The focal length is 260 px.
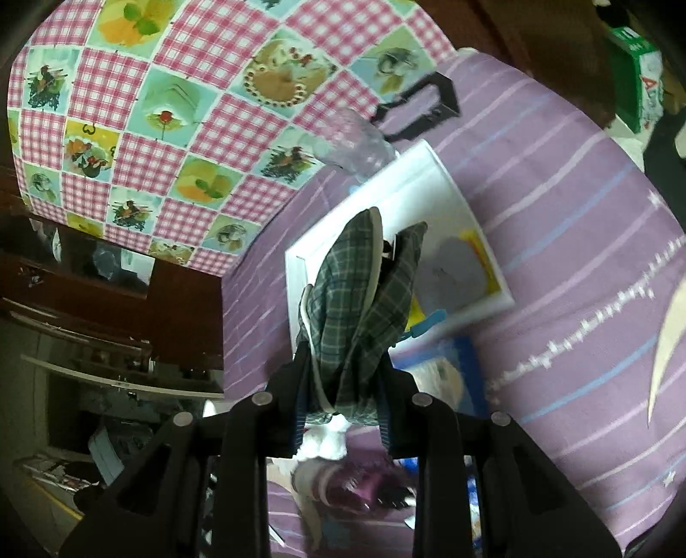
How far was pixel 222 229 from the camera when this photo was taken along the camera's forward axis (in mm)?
546

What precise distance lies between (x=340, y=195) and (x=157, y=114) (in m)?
0.324

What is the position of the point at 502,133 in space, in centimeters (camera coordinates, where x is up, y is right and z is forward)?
(16.6, 18.1, 21.7)

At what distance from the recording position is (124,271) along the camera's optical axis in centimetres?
67.2

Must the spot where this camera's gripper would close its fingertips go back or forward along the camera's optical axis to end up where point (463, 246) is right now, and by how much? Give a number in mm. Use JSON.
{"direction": "forward", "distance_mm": 71}

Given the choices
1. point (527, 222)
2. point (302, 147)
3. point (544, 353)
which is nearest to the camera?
point (544, 353)

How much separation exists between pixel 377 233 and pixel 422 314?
0.135m

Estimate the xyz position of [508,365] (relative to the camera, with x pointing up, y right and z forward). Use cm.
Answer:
(-7.0, 14.2, 18.1)

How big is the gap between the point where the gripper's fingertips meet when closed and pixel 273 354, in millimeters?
357

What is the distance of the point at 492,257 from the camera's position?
0.586 feet

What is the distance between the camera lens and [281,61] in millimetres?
255

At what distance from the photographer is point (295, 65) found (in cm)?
26.7

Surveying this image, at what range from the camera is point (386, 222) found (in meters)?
0.321

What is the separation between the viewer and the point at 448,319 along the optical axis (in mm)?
198

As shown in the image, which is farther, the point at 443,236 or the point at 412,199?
the point at 412,199

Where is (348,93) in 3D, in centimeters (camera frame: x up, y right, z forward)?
(30.1, 1.4, 34.0)

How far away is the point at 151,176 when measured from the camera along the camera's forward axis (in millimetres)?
349

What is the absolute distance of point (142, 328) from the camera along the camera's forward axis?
900 mm

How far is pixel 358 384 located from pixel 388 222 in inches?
9.94

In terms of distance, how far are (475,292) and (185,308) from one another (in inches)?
36.83

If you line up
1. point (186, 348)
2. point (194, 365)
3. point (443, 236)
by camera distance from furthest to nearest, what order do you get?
1. point (194, 365)
2. point (186, 348)
3. point (443, 236)

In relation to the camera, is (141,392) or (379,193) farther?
(141,392)

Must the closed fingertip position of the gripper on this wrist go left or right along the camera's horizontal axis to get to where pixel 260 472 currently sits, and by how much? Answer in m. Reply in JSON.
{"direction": "left", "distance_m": 0.022}

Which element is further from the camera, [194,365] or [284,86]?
[194,365]

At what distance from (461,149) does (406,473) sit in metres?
0.361

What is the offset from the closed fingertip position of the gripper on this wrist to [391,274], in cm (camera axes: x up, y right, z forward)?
(4.0, 2.0, -2.2)

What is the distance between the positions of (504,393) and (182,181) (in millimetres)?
549
